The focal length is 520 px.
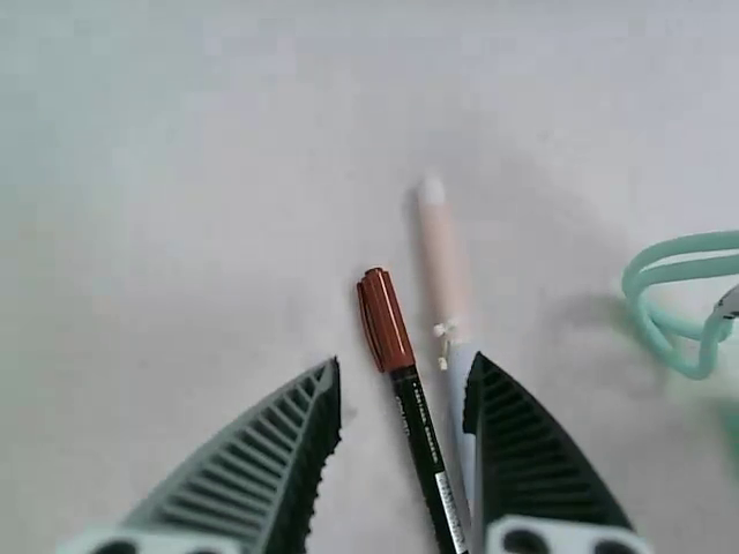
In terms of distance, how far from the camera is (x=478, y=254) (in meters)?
0.224

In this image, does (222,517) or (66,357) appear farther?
(66,357)

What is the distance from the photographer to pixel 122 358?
209mm

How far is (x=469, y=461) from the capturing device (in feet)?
0.653

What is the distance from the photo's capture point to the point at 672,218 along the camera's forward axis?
0.756ft

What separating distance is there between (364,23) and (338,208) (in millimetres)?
97

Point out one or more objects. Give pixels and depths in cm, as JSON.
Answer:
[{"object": "pale pink pen", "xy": [441, 260], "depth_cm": 22.3}, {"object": "brown cap", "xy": [387, 321], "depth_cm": 20.7}]

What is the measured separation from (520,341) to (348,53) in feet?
0.509

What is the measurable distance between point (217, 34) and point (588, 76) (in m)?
0.178

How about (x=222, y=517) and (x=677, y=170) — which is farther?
(x=677, y=170)

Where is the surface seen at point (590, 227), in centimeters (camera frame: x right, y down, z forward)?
(9.6, -2.2, 22.9)

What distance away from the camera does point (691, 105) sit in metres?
0.246

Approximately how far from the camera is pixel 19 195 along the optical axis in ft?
0.744

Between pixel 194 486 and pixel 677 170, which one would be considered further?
pixel 677 170

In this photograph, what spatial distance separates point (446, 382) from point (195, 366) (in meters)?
0.101

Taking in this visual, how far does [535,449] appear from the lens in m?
0.092

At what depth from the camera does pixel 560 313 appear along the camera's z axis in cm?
21.8

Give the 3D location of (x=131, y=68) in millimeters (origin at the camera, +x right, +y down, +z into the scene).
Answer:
(-112, -98, 244)
